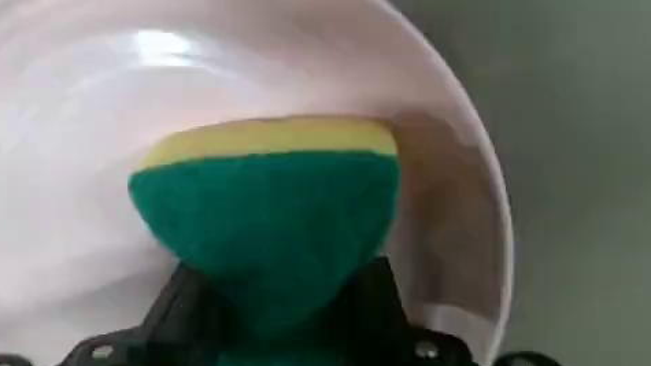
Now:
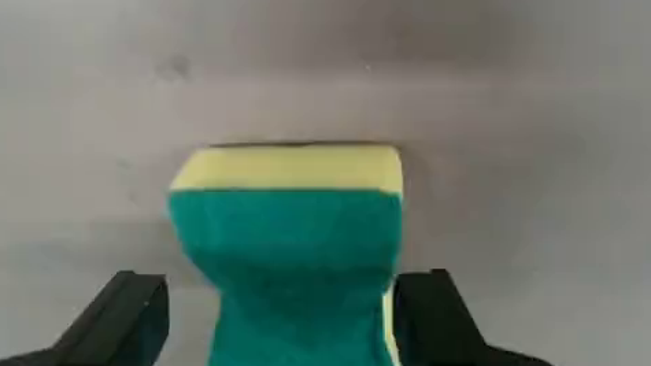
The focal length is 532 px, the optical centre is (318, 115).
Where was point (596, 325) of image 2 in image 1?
out of view
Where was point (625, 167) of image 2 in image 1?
out of view
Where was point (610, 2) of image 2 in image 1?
out of view
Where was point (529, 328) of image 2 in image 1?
out of view
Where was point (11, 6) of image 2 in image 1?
out of view
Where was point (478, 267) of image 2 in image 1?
out of view
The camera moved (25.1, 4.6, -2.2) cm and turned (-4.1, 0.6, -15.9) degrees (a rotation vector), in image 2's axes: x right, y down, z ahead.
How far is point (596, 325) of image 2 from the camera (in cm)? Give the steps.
Match in image 1: out of view, so can't triangulate
Depth by eye ~ 18.9 cm
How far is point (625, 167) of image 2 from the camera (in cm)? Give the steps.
Match in image 1: out of view, so can't triangulate
Depth by eye ~ 16.9 cm
